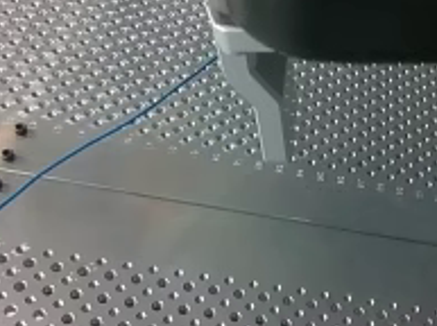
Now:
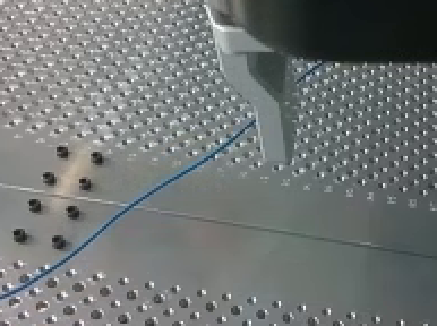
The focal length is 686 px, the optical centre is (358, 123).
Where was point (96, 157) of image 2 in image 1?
[20, 128]
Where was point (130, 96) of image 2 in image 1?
[56, 67]
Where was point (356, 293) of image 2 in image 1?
[282, 266]
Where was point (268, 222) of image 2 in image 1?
[197, 197]
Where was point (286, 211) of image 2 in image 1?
[215, 186]
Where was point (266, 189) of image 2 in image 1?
[196, 164]
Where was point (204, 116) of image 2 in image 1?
[134, 89]
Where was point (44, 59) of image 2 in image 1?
out of view
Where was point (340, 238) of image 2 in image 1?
[268, 213]
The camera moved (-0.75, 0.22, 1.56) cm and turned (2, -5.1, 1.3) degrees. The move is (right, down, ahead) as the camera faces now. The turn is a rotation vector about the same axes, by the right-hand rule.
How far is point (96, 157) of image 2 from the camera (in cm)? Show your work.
Match in image 1: (20, 128)
Lens distortion: small
Without the rotation = (20, 128) rotated by (-2, 5.1, -1.3) degrees = (93, 158)
Parallax in x = 93 − 96 = -3 px, too small to triangulate
Estimated depth ≈ 61.2 cm
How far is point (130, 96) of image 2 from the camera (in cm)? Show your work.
Match in image 1: (56, 67)
Lens distortion: small
Without the rotation = (56, 67) rotated by (-2, 5.1, -1.3) degrees = (126, 98)
Parallax in x = 126 − 130 = -4 px, too small to triangulate
Estimated depth ≈ 67.0 cm
